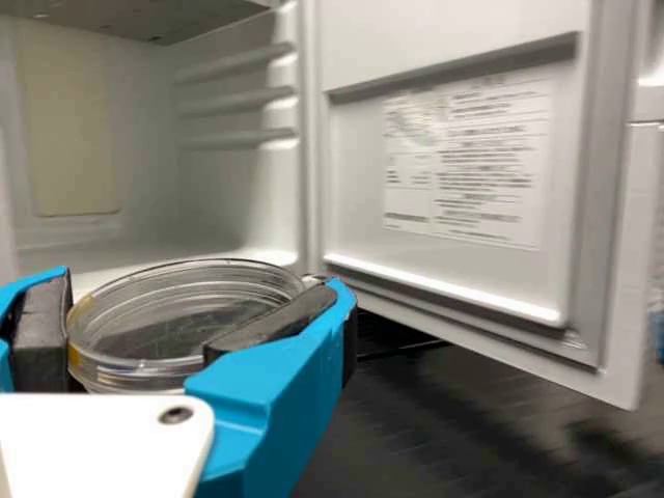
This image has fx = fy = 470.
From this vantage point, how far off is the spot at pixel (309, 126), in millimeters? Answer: Maybe 485 mm.
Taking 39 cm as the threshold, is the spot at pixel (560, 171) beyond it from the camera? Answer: nope
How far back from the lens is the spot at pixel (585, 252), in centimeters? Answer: Around 28.2 cm.
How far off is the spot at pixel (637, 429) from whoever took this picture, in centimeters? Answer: Close to 33.0 cm.
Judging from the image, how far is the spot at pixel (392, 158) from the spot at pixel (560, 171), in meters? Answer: Straight line: 0.151 m.
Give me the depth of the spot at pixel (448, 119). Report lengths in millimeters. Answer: The camera is 350 mm from the spot at pixel (448, 119).
